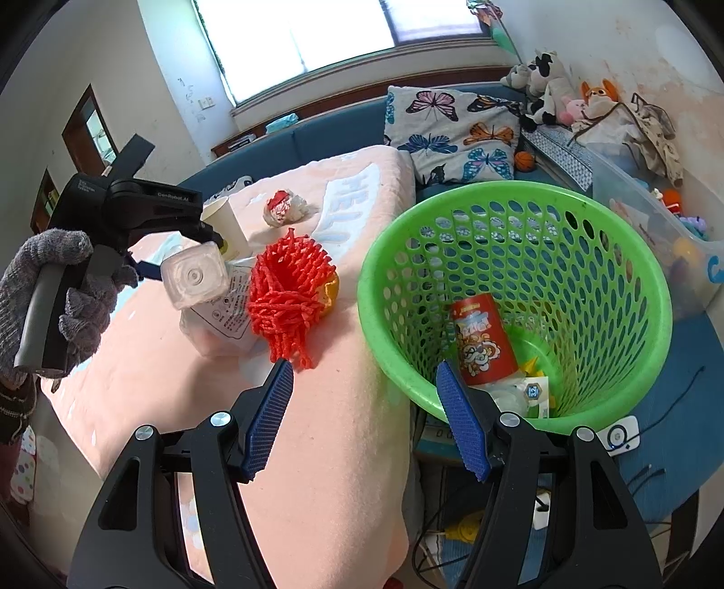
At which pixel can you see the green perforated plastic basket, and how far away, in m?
[512, 290], 0.352 m

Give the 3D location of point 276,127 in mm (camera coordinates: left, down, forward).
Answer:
(500, -939, 1332)

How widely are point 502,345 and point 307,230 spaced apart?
0.923 feet

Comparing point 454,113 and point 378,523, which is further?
point 454,113

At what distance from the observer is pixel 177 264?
18.7 cm

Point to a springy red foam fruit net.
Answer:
(285,295)

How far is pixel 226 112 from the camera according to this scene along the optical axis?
1671 millimetres

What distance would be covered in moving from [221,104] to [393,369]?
93.38 inches

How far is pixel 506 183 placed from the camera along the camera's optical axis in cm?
26.8

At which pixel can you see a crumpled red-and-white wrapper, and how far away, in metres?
[283, 206], 0.355 metres

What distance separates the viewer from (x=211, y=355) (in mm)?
230

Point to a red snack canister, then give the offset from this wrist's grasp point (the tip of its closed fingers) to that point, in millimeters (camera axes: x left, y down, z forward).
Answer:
(484,340), offset (-137, 19, 169)

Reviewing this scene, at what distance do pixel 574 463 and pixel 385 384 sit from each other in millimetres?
140

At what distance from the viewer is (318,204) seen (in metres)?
0.41

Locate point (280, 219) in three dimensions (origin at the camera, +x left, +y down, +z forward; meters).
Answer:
(0.117, -0.101, 0.369)

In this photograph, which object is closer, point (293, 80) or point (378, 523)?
point (378, 523)

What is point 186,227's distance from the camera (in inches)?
7.99

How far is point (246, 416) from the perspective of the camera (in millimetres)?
76

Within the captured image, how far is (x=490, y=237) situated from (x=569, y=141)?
768 millimetres

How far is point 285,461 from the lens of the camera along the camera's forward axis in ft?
0.48

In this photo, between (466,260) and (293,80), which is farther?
(293,80)
